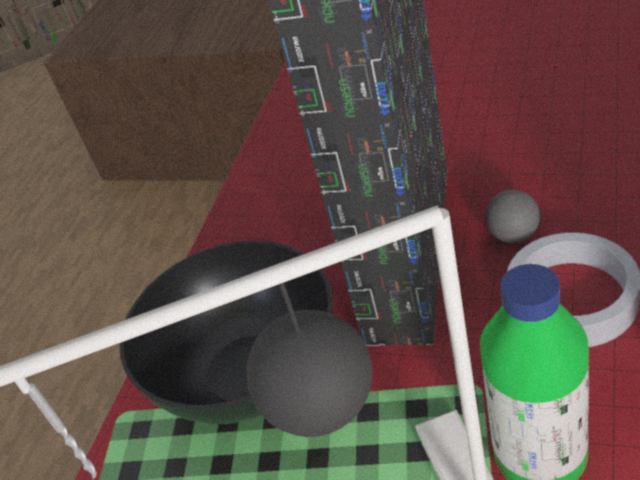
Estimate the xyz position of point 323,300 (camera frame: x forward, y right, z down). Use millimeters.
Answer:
(618, 3, 45)

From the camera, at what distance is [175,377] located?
63.2cm

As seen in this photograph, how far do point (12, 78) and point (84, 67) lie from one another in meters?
0.91

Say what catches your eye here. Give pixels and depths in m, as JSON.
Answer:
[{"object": "bowl", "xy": [215, 335], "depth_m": 0.666}]

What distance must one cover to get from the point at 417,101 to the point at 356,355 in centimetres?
28.2

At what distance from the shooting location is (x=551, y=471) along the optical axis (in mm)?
502

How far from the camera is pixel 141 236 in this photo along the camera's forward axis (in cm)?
190.8

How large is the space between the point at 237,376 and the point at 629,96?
45.8 cm

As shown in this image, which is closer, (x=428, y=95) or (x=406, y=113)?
(x=406, y=113)

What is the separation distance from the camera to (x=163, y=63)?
1.78 metres

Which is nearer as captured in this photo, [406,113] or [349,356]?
[349,356]

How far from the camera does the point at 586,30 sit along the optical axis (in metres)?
0.89

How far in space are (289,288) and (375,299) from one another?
0.09 metres

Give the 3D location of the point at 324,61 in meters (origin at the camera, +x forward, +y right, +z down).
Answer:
(0.463, 0.003, -0.100)

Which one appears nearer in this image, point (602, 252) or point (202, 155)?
point (602, 252)

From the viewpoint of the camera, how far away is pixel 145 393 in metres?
0.56

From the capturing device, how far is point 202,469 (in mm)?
584

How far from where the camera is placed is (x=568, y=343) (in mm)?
443
